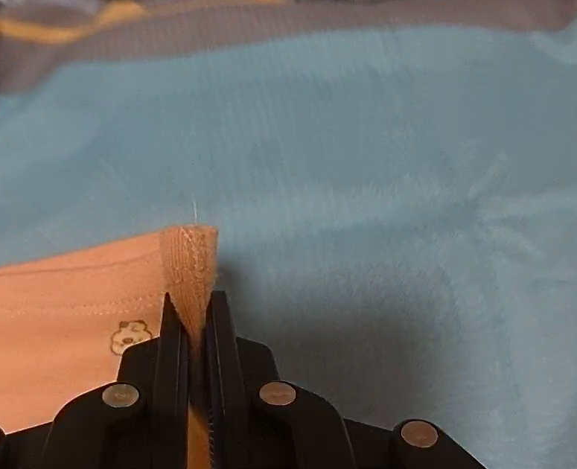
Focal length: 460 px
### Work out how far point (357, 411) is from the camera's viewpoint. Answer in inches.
6.0 inches

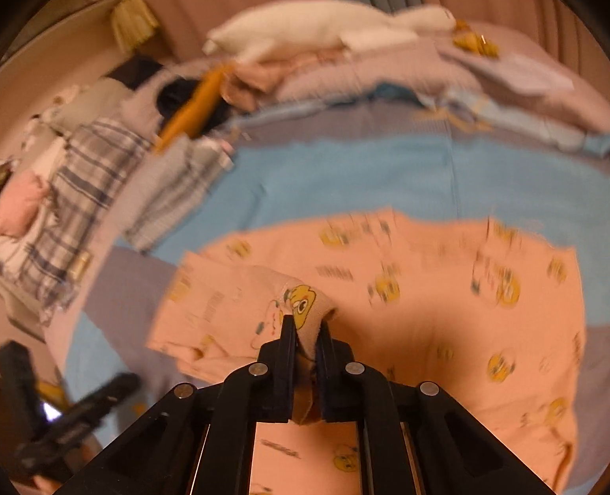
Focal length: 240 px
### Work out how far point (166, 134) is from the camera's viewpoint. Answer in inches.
18.5 inches

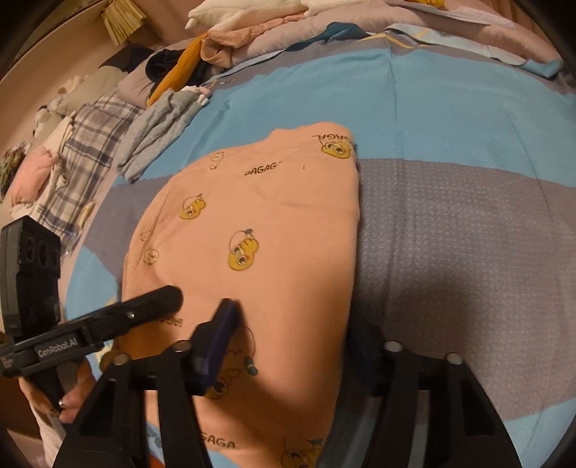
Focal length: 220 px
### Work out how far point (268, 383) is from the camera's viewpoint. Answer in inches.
3.4 inches

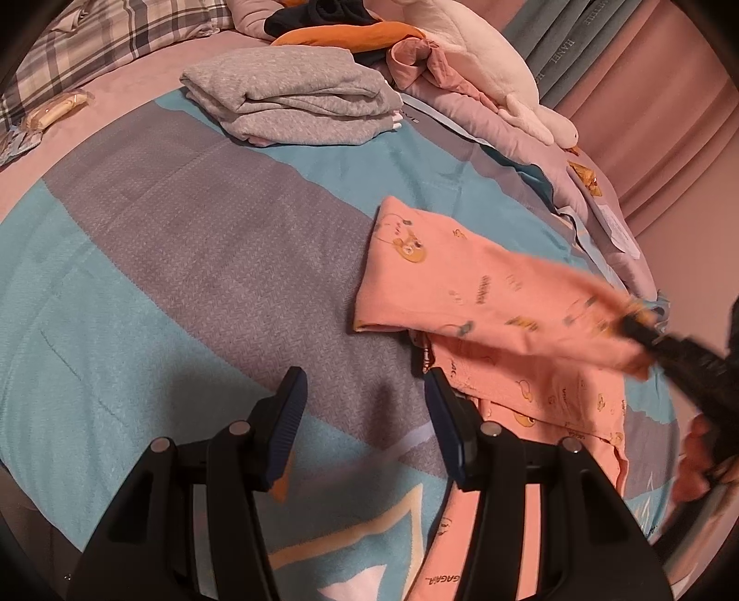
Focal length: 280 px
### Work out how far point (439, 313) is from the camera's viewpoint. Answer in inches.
6.6 inches

